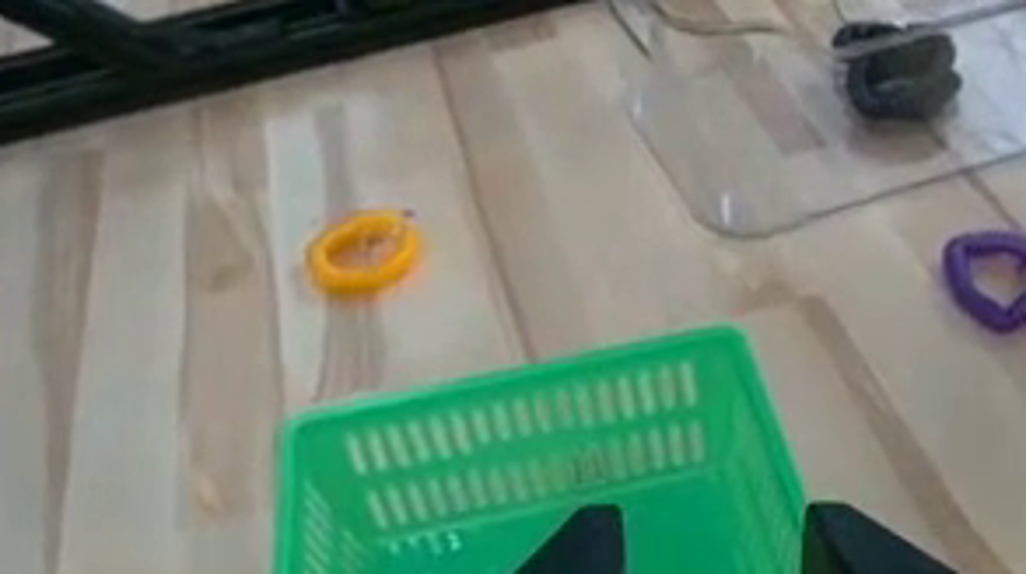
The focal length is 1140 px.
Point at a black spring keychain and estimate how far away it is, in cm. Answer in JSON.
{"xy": [901, 82], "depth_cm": 46.7}
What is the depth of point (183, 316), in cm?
50.7
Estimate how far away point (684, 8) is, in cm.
66.0
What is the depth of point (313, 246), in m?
0.522
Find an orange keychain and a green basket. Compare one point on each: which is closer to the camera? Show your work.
Orange keychain: at (372, 232), depth ≈ 52.8 cm
Green basket: at (442, 477), depth ≈ 38.7 cm
Compare the depths: 38.7 < 52.8
Closer: green basket
